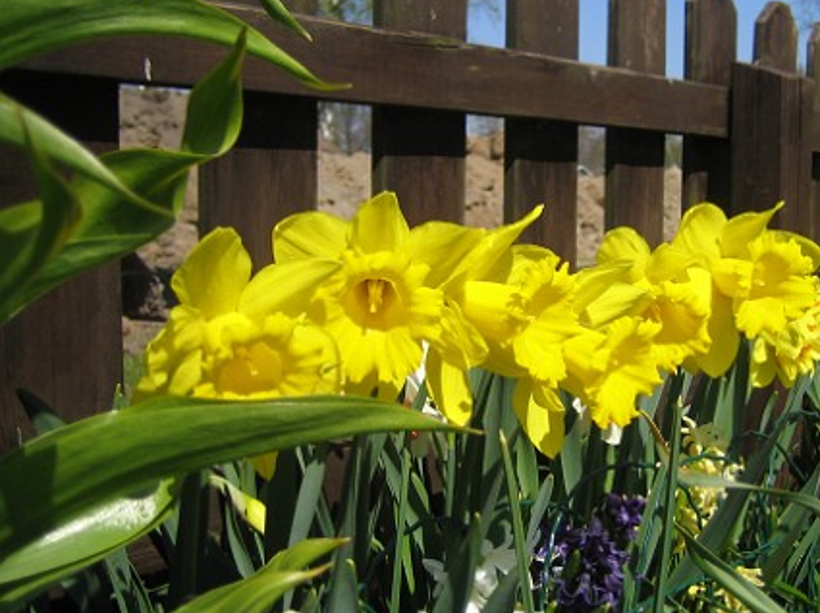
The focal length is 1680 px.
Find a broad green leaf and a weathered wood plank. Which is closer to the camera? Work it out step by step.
Broad green leaf: at (217, 106), depth: about 79.8 cm
Weathered wood plank: at (425, 74), depth: about 169.4 cm
Depths: 79.8 < 169.4
Answer: broad green leaf
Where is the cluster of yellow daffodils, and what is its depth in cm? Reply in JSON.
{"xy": [491, 315], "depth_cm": 99.4}
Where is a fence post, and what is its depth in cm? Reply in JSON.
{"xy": [543, 35], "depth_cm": 193.5}
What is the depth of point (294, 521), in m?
1.041
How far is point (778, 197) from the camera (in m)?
2.232
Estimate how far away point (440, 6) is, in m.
1.750
